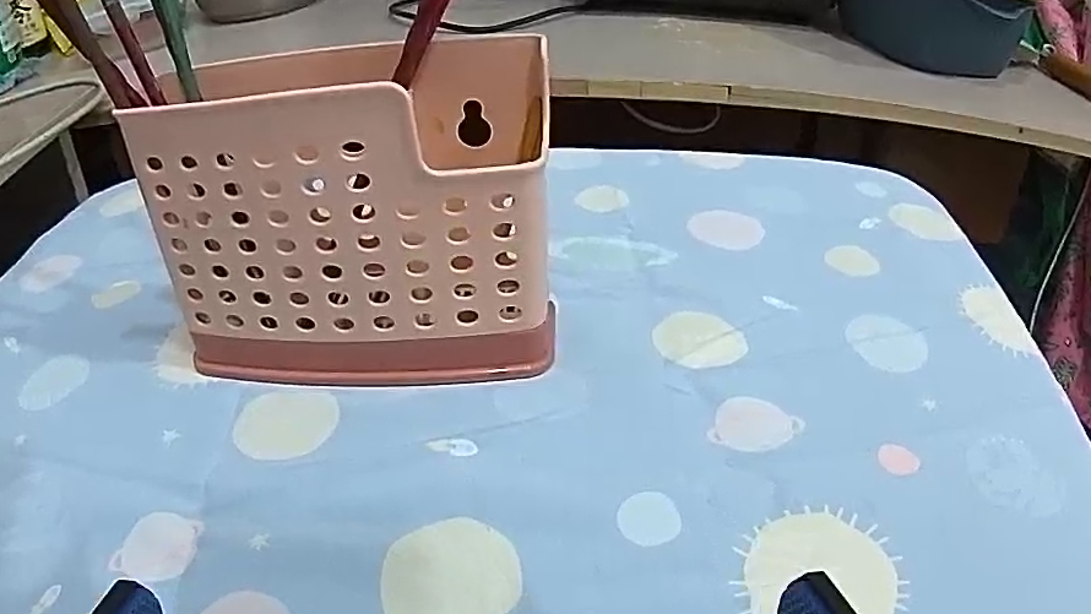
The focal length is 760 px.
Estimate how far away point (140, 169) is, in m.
0.313
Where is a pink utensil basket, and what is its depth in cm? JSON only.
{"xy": [341, 226], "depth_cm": 31.2}
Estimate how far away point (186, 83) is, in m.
0.325
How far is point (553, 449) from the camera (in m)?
0.320
